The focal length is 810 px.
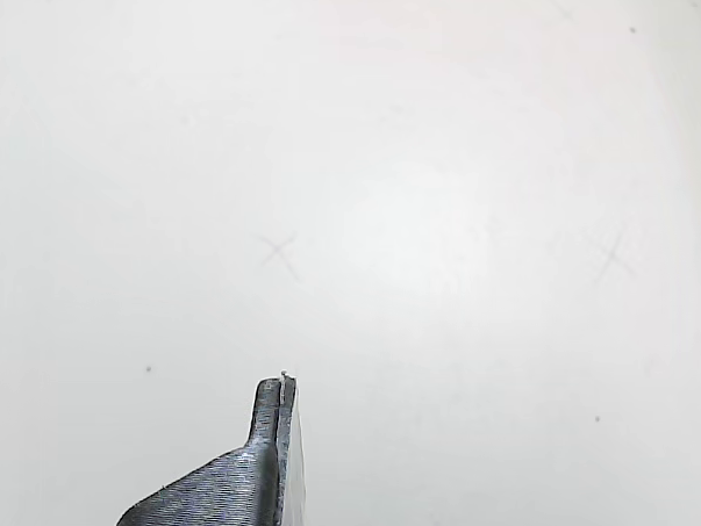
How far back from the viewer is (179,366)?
0.224 m

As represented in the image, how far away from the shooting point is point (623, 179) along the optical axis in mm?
259

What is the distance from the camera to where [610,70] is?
28.0 cm

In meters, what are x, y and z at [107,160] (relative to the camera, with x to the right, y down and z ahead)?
(-0.080, -0.034, 0.251)

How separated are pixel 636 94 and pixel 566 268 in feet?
0.269

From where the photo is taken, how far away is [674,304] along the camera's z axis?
9.46 inches

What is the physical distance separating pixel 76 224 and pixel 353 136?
95 mm

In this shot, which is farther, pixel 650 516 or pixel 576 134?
pixel 576 134

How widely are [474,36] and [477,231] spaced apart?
8.2 cm

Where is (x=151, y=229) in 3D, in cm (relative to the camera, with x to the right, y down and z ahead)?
(-6.2, -1.0, 24.2)

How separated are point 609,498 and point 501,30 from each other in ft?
0.566

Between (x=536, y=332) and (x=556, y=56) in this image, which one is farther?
(x=556, y=56)

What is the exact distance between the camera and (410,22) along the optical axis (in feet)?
0.928

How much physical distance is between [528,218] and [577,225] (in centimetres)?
1.7

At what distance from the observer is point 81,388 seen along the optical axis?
0.720 ft

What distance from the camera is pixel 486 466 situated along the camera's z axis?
0.217 metres

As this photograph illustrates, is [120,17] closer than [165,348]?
No

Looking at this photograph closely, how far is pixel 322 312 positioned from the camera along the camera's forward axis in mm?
234

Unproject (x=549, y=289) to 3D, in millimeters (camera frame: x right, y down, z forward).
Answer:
(61, 8, 241)

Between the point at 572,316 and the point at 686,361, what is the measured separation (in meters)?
0.041

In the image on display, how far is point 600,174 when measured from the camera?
0.259m
